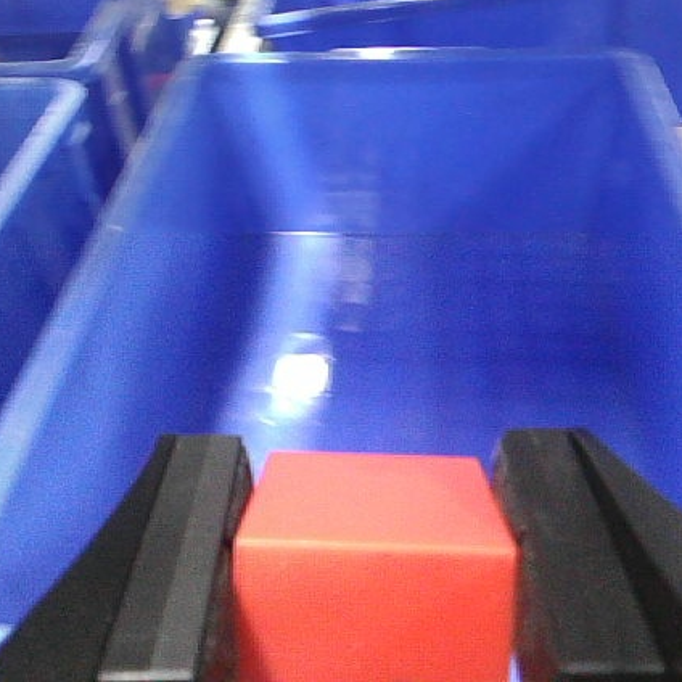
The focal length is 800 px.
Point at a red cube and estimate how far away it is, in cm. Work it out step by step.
Pixel: (377, 570)
Edge pixels: (234, 566), (515, 566)
Size in pixels = 515 - 234 = 281 px
Actual size ≈ 3.1 cm
Distance from the camera = focal length × actual size / size in pixels = 800 × 3.1 / 281 = 8.8 cm
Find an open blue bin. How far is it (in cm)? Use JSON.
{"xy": [417, 152], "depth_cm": 60.4}
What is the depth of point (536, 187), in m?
0.634
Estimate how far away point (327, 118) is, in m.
0.603
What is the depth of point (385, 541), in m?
0.090
